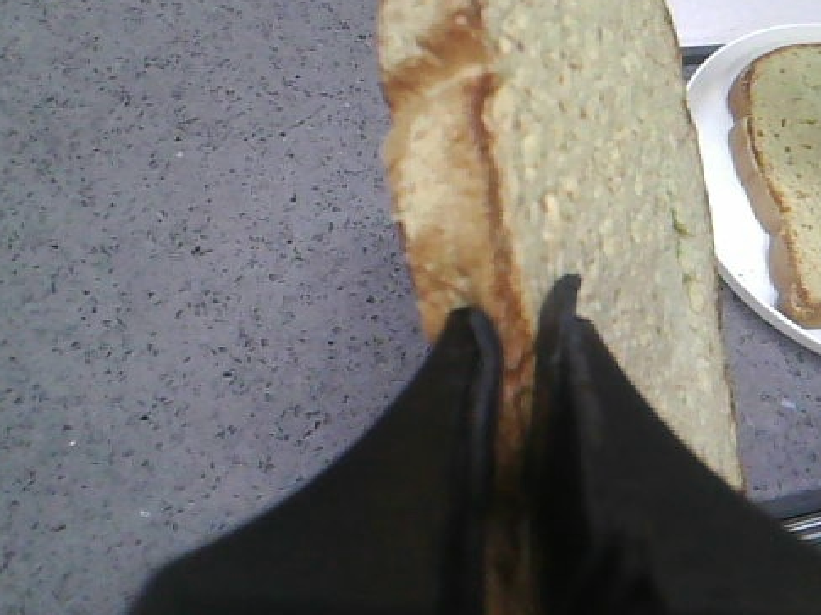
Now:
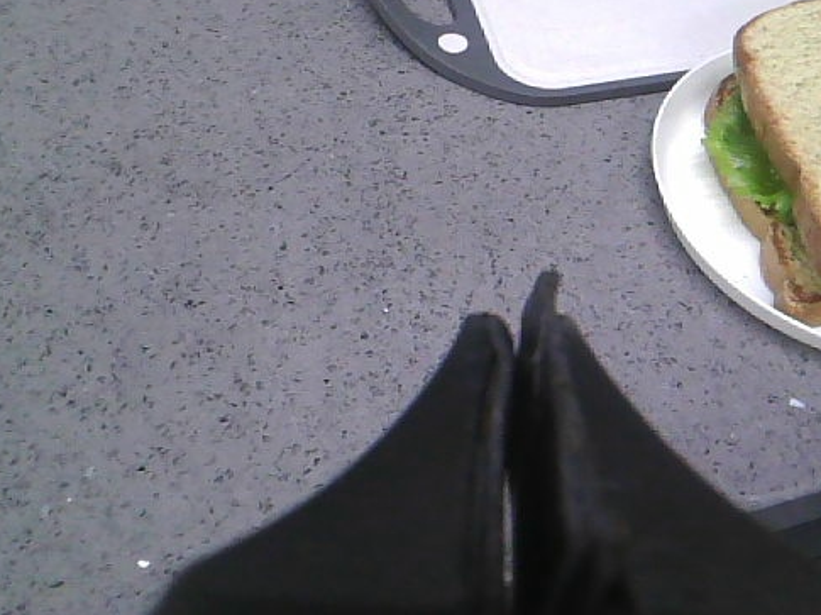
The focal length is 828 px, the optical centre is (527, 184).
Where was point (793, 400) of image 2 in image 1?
[784, 401]
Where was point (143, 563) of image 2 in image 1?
[144, 513]
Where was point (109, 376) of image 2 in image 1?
[114, 320]
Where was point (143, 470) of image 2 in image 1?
[145, 419]
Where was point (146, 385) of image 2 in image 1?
[151, 332]
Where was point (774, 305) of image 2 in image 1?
[776, 306]
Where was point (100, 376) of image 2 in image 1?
[105, 320]
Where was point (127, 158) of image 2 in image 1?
[137, 87]
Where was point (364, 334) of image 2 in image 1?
[371, 298]
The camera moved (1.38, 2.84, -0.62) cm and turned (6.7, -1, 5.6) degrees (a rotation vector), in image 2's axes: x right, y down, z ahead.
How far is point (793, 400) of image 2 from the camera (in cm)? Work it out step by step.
Same point in image 1: (784, 401)
Lens distortion: small
With the camera's turn undone = (784, 401) rotated by (-6.7, 1, -5.6) degrees = (836, 481)
Parallax in y = 481 - 400 = 81 px
Pixels from centre = 481 - 184 = 297 px
Depth = (focal length · move down - pixels from centre · move ahead) / parallax = (828 · 2.84 - 297 · (-0.62)) / 81 = (2351.52 - (-184.14)) / 81 = 2535.66 / 81 = 31.3 cm
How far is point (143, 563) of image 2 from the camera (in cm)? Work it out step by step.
Same point in image 1: (144, 513)
Lens distortion: small
With the camera's turn undone = (144, 513) rotated by (-6.7, 1, -5.6) degrees = (180, 666)
Parallax in y = 666 - 563 = 103 px
Pixels from centre = 666 - 184 = 482 px
Depth = (focal length · move down - pixels from centre · move ahead) / parallax = (828 · 2.84 - 482 · (-0.62)) / 103 = (2351.52 - (-298.84)) / 103 = 2650.36 / 103 = 25.7 cm
